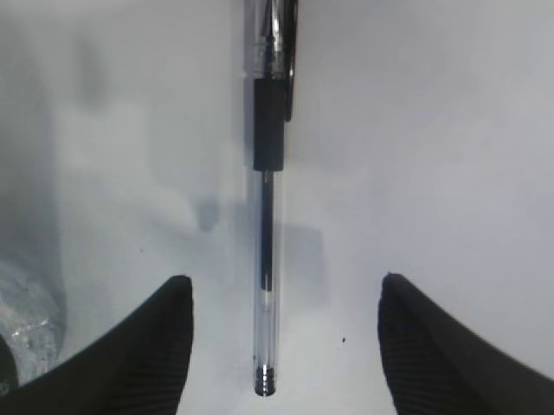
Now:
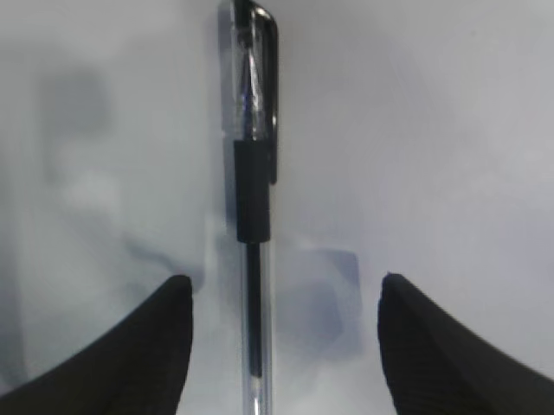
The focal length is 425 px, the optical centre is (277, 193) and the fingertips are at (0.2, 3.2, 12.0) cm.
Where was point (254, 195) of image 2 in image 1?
[270, 132]
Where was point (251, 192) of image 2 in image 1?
[268, 128]
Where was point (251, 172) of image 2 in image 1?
[269, 109]
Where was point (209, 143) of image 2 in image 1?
[231, 82]
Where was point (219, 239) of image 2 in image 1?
[237, 165]
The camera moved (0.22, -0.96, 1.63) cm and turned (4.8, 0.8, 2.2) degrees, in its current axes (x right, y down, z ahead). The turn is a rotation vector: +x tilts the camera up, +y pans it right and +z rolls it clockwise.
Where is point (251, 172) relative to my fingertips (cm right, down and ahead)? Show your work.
Same point in image 1: (269, 109)
Lens distortion: small
Corrected for the turn = (269, 109) rotated by (-4.8, -0.8, -2.2) degrees = (261, 146)
Disparity in y = 146 − 172 = -26 px
Pixels from centre = 146 − 193 = -47 px
Depth = (focal length × move down − pixels from centre × move ahead) / disparity = (425 × (-0.96) − (-47) × 1.63) / (-26) = (-408 − (-76.61)) / (-26) = -331.39 / (-26) = 12.7 cm
Right of the camera = (x − centre x) × depth / focal length = (251 − 277) × 12.7 / 425 = -0.8 cm
Down from the camera = (y − centre y) × depth / focal length = (172 − 193) × 12.7 / 425 = -0.6 cm
Offset = (right, down, depth) − fingertips = (-0.8, -0.6, 12.7) − (0.2, 3.2, 12.0) = (-1.0, -3.8, 0.7) cm
Would closing now pinch that exact spot? no
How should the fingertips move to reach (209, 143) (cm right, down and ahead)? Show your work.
Same point in image 1: (231, 82)
Lens distortion: small
Corrected for the turn = (231, 82) rotated by (-4.8, -0.8, -2.2) degrees = (222, 121)
Disparity in y = 121 − 143 = -22 px
Pixels from centre = 121 − 193 = -72 px
Depth = (focal length × move down − pixels from centre × move ahead) / disparity = (425 × (-0.96) − (-72) × 1.63) / (-22) = (-408 − (-117.36)) / (-22) = -290.64 / (-22) = 13.2 cm
Right of the camera = (x − centre x) × depth / focal length = (209 − 277) × 13.2 / 425 = -2.1 cm
Down from the camera = (y − centre y) × depth / focal length = (143 − 193) × 13.2 / 425 = -1.6 cm
Offset = (right, down, depth) − fingertips = (-2.1, -1.6, 13.2) − (0.2, 3.2, 12.0) = (-2.3, -4.8, 1.2) cm
Would closing now pinch that exact spot? no
